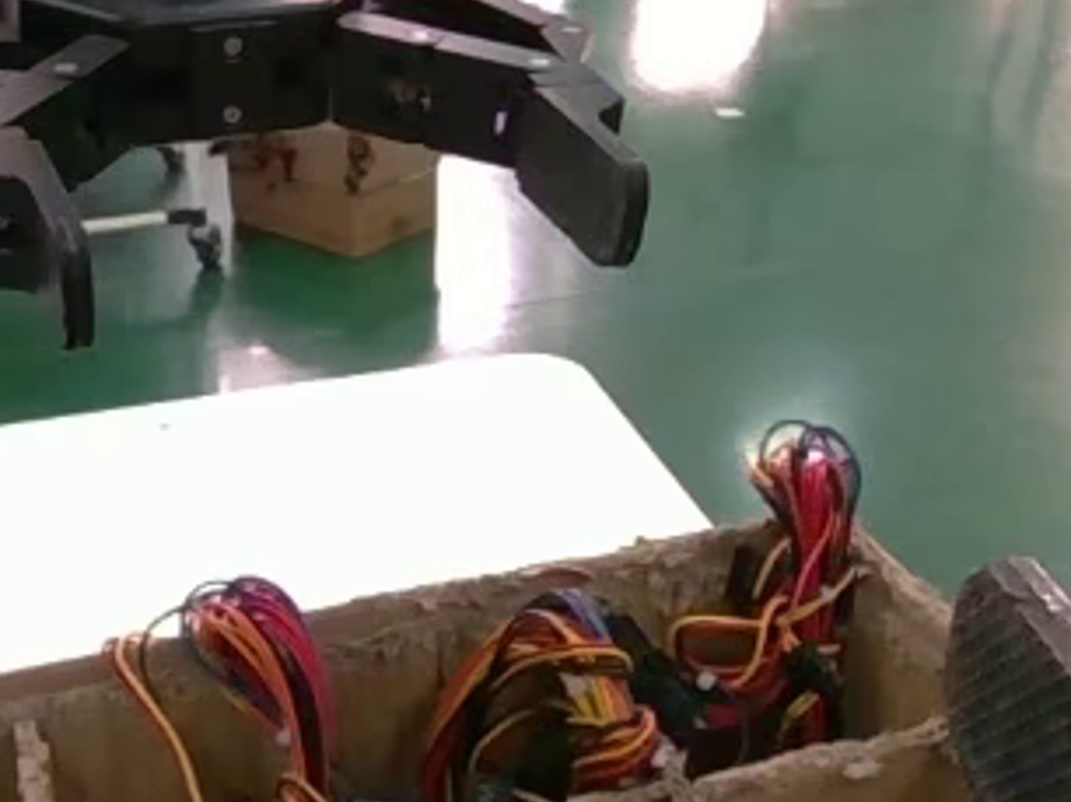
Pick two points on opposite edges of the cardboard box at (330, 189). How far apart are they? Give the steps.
Physical span ≈ 40.9 cm
Edge pixels: (234, 165), (434, 215)
Span in the image = √((434 - 234)² + (215 - 165)²) = 206 px
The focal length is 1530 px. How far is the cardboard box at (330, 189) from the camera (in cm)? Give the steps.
Distance = focal length × physical span / span in the image = 1530 × 40.9 / 206 = 303.8 cm
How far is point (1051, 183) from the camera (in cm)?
321.9
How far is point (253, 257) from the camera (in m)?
3.052
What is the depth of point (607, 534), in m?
1.001
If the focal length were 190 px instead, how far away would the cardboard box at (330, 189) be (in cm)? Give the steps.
Distance = focal length × physical span / span in the image = 190 × 40.9 / 206 = 37.7 cm
